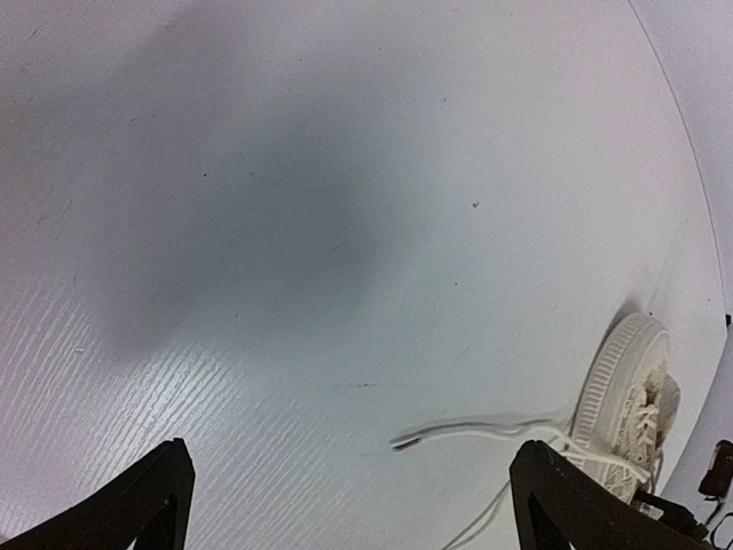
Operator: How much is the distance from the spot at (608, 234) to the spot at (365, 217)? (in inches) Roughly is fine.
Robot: Close to 9 inches.
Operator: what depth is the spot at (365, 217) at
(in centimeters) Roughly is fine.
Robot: Depth: 19 centimeters.
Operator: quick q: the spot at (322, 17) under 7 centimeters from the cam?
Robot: No.
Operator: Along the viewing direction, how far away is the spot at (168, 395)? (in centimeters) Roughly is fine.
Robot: Its depth is about 16 centimeters.
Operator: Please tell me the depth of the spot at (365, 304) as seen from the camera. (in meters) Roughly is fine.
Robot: Somewhere near 0.19 meters.
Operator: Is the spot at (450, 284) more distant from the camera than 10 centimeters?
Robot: Yes.
